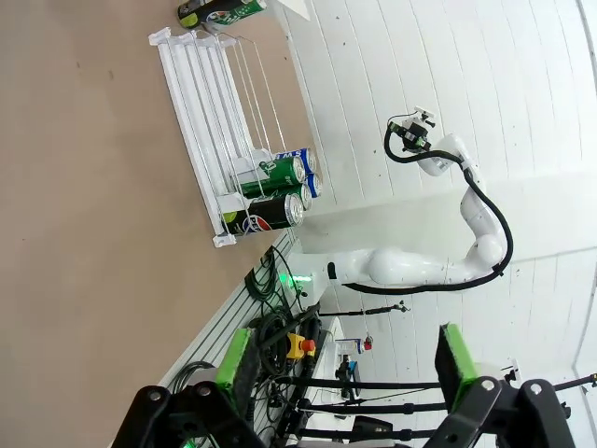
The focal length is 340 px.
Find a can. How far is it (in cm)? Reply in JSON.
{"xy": [281, 212], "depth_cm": 52.7}
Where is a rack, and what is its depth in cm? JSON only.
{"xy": [208, 103], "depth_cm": 58.2}
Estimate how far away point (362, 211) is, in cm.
211.0
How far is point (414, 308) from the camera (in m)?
2.26
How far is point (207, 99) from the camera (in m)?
0.58
